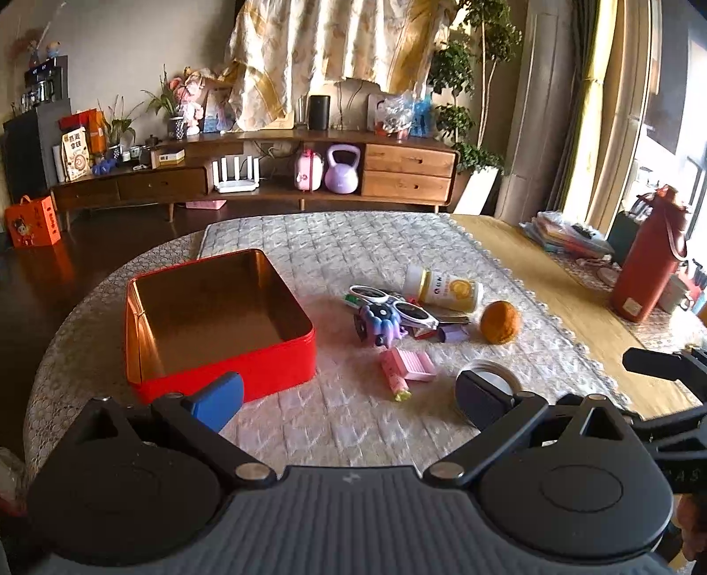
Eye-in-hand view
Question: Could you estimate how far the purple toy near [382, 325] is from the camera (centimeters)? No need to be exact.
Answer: 35 centimeters.

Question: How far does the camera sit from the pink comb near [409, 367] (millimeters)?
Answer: 340 millimeters.

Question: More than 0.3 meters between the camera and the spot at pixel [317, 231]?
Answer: Yes.

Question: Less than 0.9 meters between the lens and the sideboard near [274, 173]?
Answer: No.

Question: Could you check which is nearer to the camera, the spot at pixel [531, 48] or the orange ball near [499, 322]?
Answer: The orange ball near [499, 322].

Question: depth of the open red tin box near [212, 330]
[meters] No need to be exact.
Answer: 0.38 meters.

